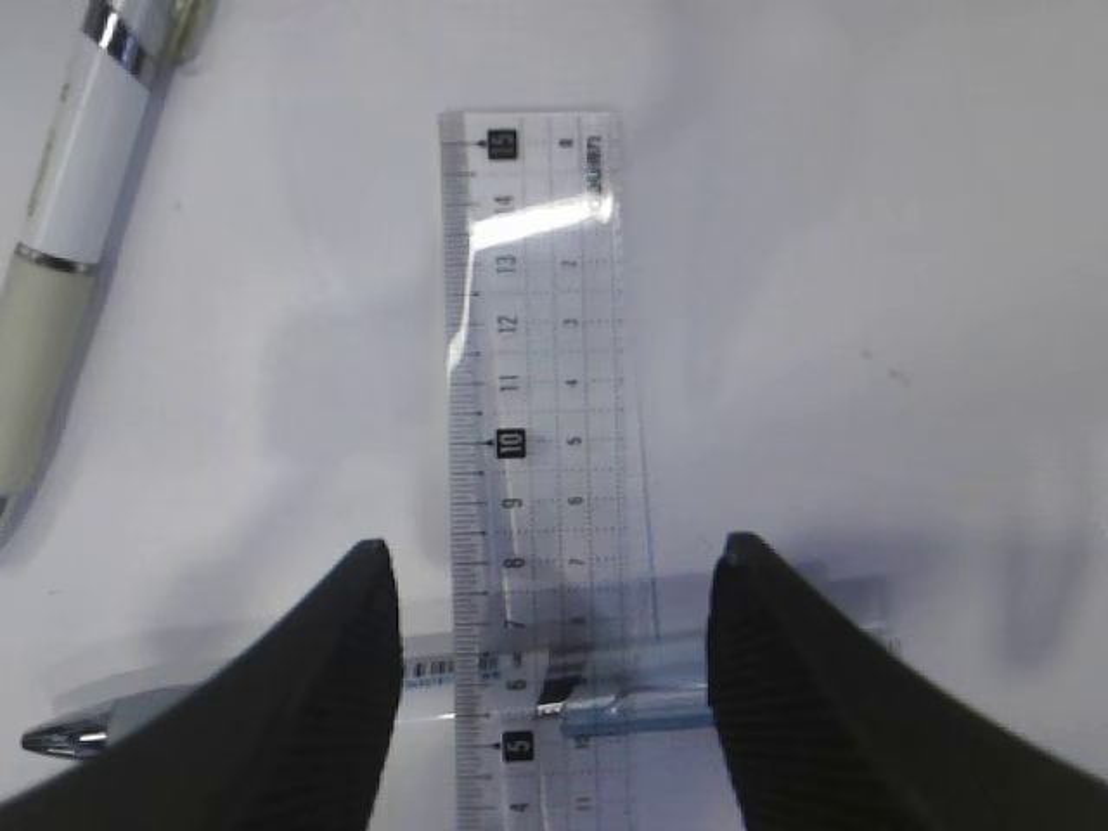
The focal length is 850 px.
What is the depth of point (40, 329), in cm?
13.5
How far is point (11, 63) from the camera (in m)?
0.14
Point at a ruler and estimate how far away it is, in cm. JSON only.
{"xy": [547, 502], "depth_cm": 14.7}
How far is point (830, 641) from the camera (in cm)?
8.8
